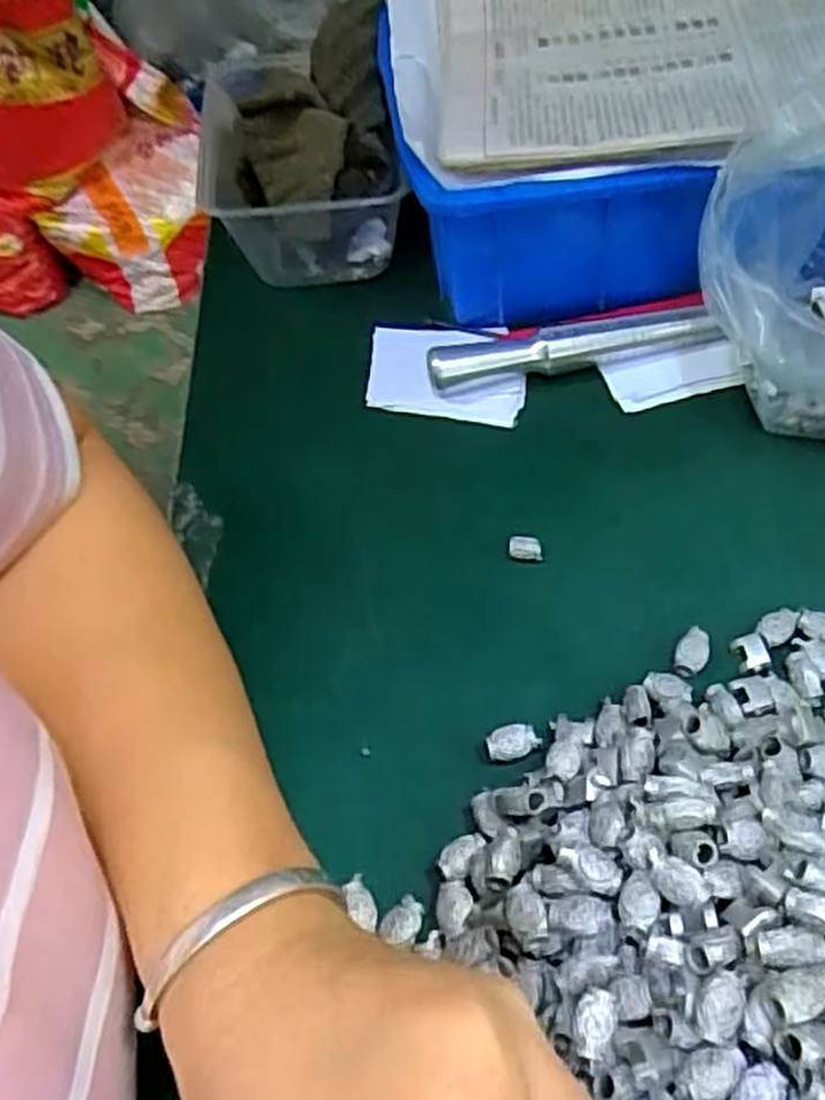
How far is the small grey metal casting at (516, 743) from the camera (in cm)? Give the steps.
Edges: (484, 741), (541, 741)
Physical size ~ 2.2 cm
Size in the image = 541 - 484 = 57 px
Focal length ~ 860 px
Distance from the camera = focal length * physical size / size in the image = 860 * 2.2 / 57 = 33.2 cm
